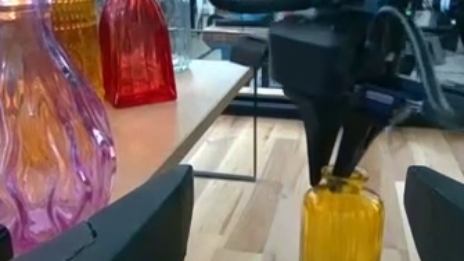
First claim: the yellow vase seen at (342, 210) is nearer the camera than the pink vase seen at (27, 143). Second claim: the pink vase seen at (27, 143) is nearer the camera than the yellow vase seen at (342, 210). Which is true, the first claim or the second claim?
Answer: the second claim
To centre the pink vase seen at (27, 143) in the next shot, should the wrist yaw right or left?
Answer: left
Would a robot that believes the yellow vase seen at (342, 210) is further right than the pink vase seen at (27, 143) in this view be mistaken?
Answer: no
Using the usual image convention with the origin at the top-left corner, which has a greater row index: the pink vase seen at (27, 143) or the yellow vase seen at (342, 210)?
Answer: the yellow vase
